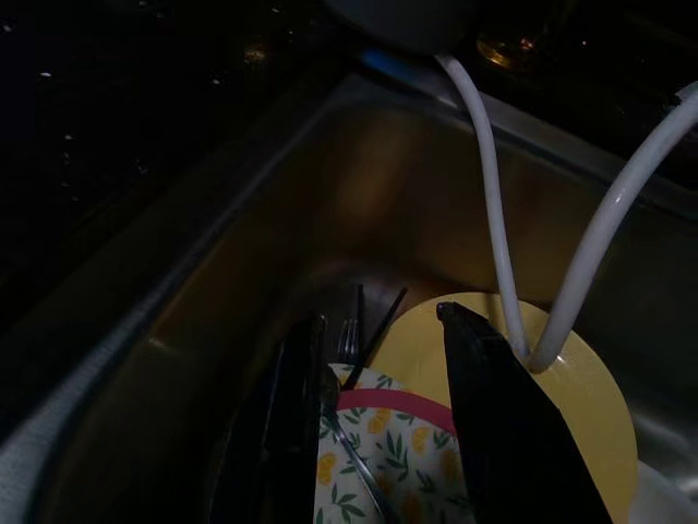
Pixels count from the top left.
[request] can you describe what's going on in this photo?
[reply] it's a dim view down into a metal sink with some dishes and cutlery in it, including a round yellow item and something with a leafy orange fruit pattern. two white tubes curve down into the sink, and dark gripper fingers reach in from the bottom. the dark speckled surface around the sink is hard to make out.
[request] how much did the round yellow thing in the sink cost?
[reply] i can't tell its price from a photo.
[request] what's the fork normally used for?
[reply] picking up and eating food
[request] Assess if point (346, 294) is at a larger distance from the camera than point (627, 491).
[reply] Yep
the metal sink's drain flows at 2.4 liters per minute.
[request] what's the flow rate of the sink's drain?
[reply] it's 2.4 liters per minute.
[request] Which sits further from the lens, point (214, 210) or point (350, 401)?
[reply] Point (350, 401) is farther.
